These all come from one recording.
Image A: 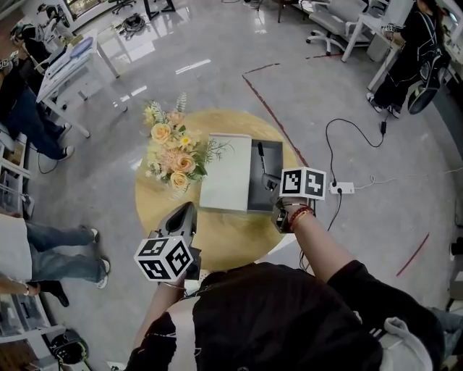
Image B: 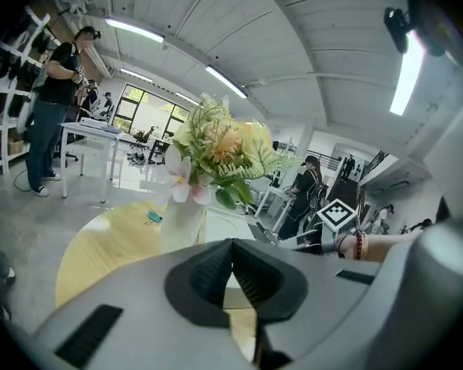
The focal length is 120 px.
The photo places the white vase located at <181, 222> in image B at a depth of 0.6 ft.
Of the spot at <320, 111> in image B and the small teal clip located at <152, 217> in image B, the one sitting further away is the spot at <320, 111> in image B.
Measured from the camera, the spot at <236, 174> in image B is 0.4 ft away.
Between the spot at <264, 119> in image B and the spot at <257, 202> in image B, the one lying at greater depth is the spot at <264, 119> in image B.
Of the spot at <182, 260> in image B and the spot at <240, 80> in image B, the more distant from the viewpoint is the spot at <240, 80> in image B.
